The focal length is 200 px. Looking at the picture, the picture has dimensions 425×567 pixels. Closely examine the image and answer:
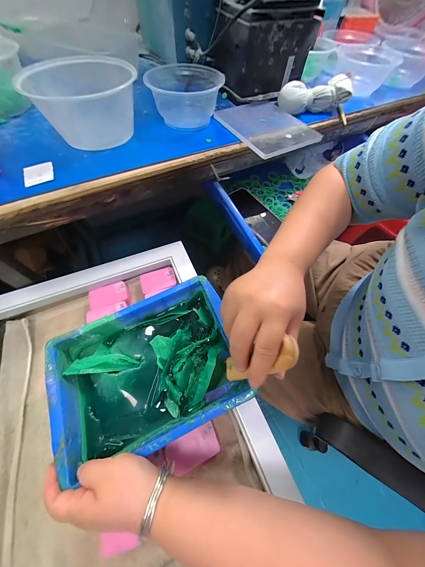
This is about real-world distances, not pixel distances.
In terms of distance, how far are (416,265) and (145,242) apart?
1.402m

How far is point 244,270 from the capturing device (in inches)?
23.43

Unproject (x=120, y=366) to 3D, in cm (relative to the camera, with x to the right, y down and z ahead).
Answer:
(-13.5, 12.2, 29.9)

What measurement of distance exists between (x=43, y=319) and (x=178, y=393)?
1.056 feet

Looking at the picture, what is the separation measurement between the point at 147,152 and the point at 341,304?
1.487 ft

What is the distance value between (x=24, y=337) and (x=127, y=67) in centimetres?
49.7

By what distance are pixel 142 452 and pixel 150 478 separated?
0.027 m

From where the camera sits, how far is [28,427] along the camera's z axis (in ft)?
1.017

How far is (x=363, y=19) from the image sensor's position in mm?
582

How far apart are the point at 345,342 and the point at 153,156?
18.19 inches

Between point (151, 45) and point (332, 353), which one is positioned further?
point (151, 45)

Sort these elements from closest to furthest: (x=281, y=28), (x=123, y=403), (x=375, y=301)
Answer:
(x=375, y=301), (x=123, y=403), (x=281, y=28)

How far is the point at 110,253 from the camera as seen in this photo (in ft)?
4.424

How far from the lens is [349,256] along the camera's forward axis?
0.441 meters

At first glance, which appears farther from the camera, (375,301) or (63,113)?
(63,113)

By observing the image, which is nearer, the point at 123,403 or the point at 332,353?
the point at 123,403

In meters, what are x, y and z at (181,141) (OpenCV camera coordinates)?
(-0.057, -0.263, 0.377)

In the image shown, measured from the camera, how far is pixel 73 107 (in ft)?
0.945

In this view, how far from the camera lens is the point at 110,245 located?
1329 millimetres

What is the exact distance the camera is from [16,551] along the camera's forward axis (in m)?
0.254

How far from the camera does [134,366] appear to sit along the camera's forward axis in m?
0.301

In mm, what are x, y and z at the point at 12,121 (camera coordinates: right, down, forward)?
(-368, -298, 376)

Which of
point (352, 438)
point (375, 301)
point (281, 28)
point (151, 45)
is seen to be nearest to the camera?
point (375, 301)
